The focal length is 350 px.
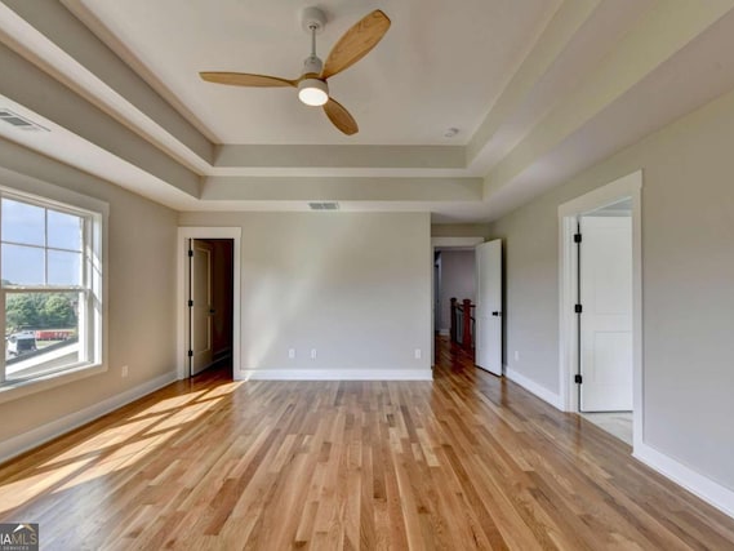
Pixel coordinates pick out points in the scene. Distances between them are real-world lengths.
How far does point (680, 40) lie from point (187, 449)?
4.00 meters

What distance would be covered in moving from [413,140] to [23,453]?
14.6ft

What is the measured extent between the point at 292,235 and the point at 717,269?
14.3 ft

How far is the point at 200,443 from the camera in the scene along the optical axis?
290 cm

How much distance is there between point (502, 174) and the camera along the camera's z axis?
12.4ft

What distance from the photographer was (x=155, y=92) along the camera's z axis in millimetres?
2900

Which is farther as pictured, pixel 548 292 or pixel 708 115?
pixel 548 292

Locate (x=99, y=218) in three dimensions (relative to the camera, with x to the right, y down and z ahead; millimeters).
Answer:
(-2725, -579, 3540)

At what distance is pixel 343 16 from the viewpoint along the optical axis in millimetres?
2110

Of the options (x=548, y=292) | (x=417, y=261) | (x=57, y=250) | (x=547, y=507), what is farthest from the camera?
(x=417, y=261)

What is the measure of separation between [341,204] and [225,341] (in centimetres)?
366

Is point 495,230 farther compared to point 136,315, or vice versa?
point 495,230

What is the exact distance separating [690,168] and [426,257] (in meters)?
2.99

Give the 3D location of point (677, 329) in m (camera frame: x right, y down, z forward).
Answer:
(2.11, 0.37, 2.32)

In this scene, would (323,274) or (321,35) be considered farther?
(323,274)

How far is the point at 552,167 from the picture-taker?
3.19 meters

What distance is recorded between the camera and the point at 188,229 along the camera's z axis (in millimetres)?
4981

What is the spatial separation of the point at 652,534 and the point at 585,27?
2.71 metres

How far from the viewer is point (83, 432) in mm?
3102

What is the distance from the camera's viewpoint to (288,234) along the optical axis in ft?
16.3

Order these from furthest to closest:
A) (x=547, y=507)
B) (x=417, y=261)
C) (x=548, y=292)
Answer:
(x=417, y=261) > (x=548, y=292) > (x=547, y=507)

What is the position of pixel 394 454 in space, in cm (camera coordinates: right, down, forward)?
(21, 139, 268)

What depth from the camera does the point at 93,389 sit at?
3.46 meters
